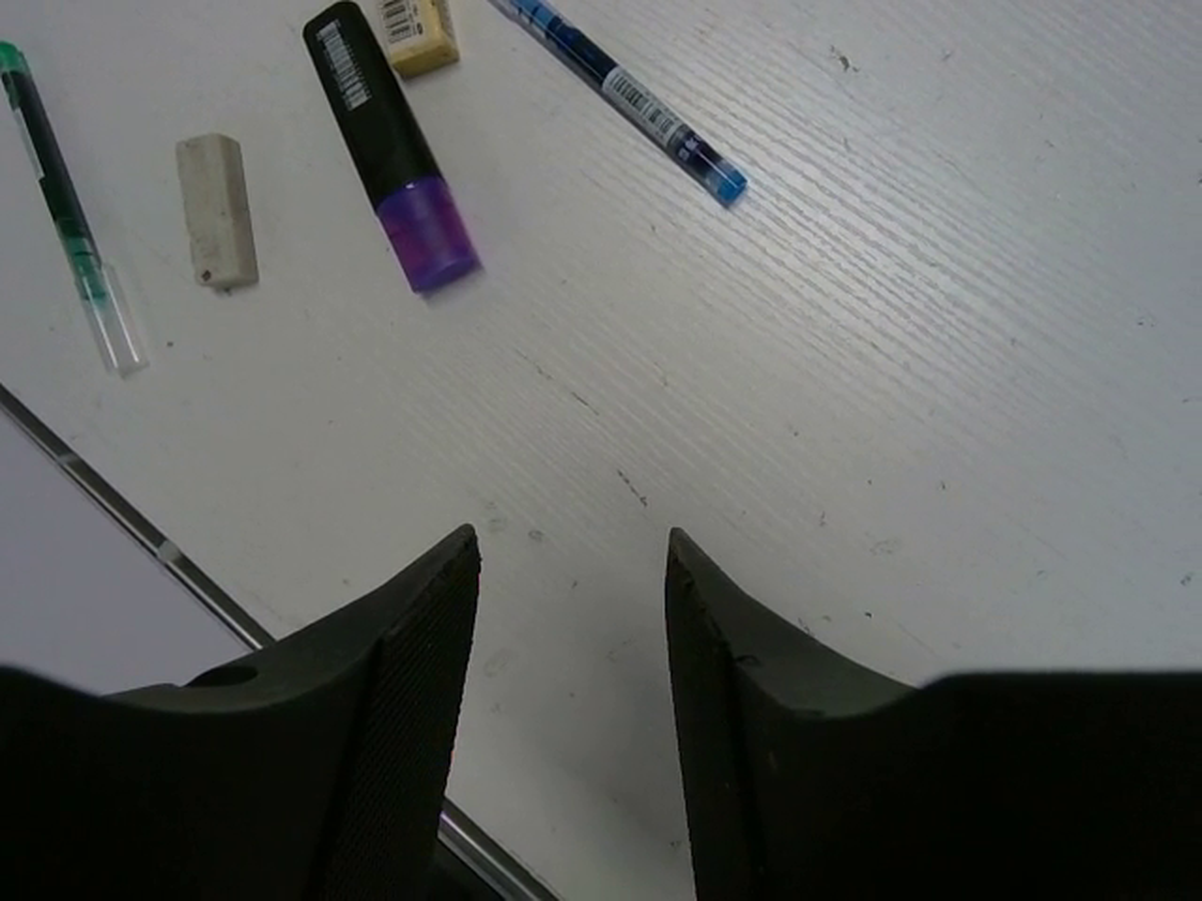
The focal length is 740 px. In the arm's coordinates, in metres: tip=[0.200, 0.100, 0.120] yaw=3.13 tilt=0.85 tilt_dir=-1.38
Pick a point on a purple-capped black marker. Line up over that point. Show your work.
Purple-capped black marker: pixel (389, 151)
Going straight down, the gripper lands at: (654, 491)
Offset right in the picture ≈ -0.091 m
Offset up in the picture ≈ 0.117 m
Picture right, in the arm's axes = (cos(yaw), sin(yaw)) = (cos(3.13), sin(3.13)) = (-1.000, 0.012)
Picture up, in the arm's axes = (-sin(yaw), cos(yaw)) = (-0.012, -1.000)
Move = offset right × picture right + offset up × picture up = -0.091 × (-1.000, 0.012) + 0.117 × (-0.012, -1.000) = (0.090, -0.118) m
New position = tip + move = (0.200, 0.100) + (0.090, -0.118) = (0.290, -0.018) m
Length of the move = √(0.090² + (-0.118)²) = 0.148 m
Lined up before the move (within 0.02 m)? 0.148 ≥ 0.02, so no
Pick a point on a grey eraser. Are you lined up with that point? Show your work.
Grey eraser: pixel (222, 261)
Going straight down, the gripper lands at: (654, 491)
Offset right in the picture ≈ -0.164 m
Offset up in the picture ≈ 0.083 m
Picture right, in the arm's axes = (cos(yaw), sin(yaw)) = (cos(3.13), sin(3.13)) = (-1.000, 0.012)
Picture up, in the arm's axes = (-sin(yaw), cos(yaw)) = (-0.012, -1.000)
Move = offset right × picture right + offset up × picture up = -0.164 × (-1.000, 0.012) + 0.083 × (-0.012, -1.000) = (0.163, -0.085) m
New position = tip + move = (0.200, 0.100) + (0.163, -0.085) = (0.363, 0.015) m
Length of the move = √(0.163² + (-0.085)²) = 0.184 m
Lined up (within 0.02 m)? 0.184 ≥ 0.02, so no
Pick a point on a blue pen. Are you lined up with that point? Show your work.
Blue pen: pixel (716, 167)
Going straight down, the gripper lands at: (654, 491)
Offset right in the picture ≈ 0.020 m
Offset up in the picture ≈ 0.106 m
Picture right, in the arm's axes = (cos(yaw), sin(yaw)) = (cos(3.13), sin(3.13)) = (-1.000, 0.012)
Picture up, in the arm's axes = (-sin(yaw), cos(yaw)) = (-0.012, -1.000)
Move = offset right × picture right + offset up × picture up = 0.020 × (-1.000, 0.012) + 0.106 × (-0.012, -1.000) = (-0.021, -0.106) m
New position = tip + move = (0.200, 0.100) + (-0.021, -0.106) = (0.179, -0.006) m
Length of the move = √((-0.021)² + (-0.106)²) = 0.108 m
Lined up (within 0.02 m)? 0.108 ≥ 0.02, so no
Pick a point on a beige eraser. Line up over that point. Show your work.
Beige eraser: pixel (419, 36)
Going straight down, the gripper lands at: (654, 491)
Offset right in the picture ≈ -0.081 m
Offset up in the picture ≈ 0.155 m
Picture right, in the arm's axes = (cos(yaw), sin(yaw)) = (cos(3.13), sin(3.13)) = (-1.000, 0.012)
Picture up, in the arm's axes = (-sin(yaw), cos(yaw)) = (-0.012, -1.000)
Move = offset right × picture right + offset up × picture up = -0.081 × (-1.000, 0.012) + 0.155 × (-0.012, -1.000) = (0.079, -0.156) m
New position = tip + move = (0.200, 0.100) + (0.079, -0.156) = (0.279, -0.056) m
Length of the move = √(0.079² + (-0.156)²) = 0.175 m
Lined up before the move (within 0.02 m)? 0.175 ≥ 0.02, so no
